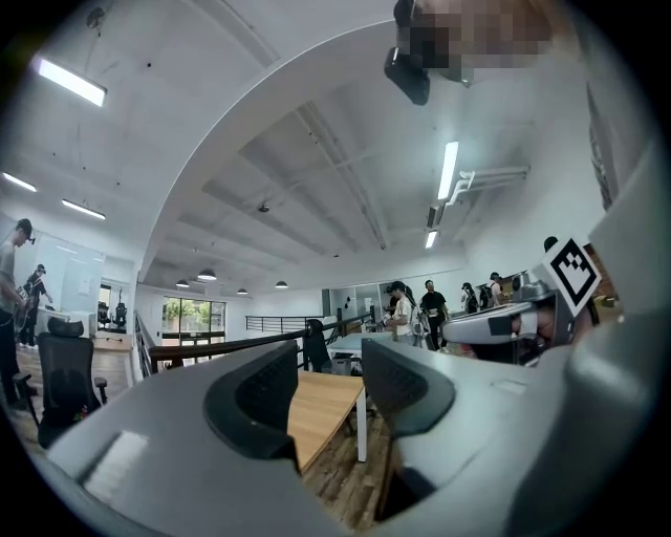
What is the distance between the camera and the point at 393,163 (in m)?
2.363

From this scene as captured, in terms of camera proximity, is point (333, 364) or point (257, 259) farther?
point (257, 259)

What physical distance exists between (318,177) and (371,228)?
2.137 meters

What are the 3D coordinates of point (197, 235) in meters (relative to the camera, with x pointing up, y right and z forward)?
(0.966, -4.252, 4.066)

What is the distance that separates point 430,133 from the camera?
172.0 cm

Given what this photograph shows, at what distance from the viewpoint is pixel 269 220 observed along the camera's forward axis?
4.126 meters

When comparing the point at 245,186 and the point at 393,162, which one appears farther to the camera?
the point at 245,186

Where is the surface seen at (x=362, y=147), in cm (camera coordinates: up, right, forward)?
(182.8, 45.8, 208.1)

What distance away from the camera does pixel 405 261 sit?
5.804m

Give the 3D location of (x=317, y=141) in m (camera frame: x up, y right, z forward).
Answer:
(1.689, -0.206, 1.806)

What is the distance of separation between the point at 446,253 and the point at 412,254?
4.210 feet

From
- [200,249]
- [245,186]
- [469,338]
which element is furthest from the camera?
[200,249]

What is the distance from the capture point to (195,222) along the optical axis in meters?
3.536

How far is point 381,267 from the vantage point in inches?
241.90

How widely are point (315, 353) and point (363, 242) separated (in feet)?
16.122

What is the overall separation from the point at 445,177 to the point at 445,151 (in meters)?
0.485

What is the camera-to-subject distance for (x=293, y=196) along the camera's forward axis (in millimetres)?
3023

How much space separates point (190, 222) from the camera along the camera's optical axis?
11.173 ft

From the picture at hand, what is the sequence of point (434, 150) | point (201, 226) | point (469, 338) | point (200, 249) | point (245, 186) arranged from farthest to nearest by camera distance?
1. point (200, 249)
2. point (201, 226)
3. point (245, 186)
4. point (434, 150)
5. point (469, 338)

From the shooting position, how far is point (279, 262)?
712.0 cm

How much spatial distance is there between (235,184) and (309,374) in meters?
3.541

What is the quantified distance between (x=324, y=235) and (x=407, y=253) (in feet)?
10.719
